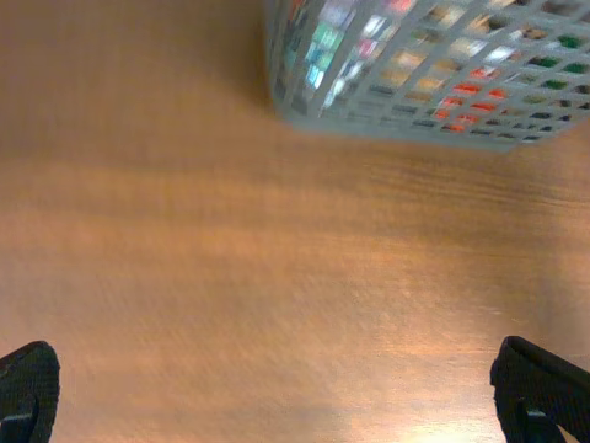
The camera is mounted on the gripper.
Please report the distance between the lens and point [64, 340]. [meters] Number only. 0.306
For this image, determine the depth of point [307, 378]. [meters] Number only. 0.345
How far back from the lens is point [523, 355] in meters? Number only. 0.085
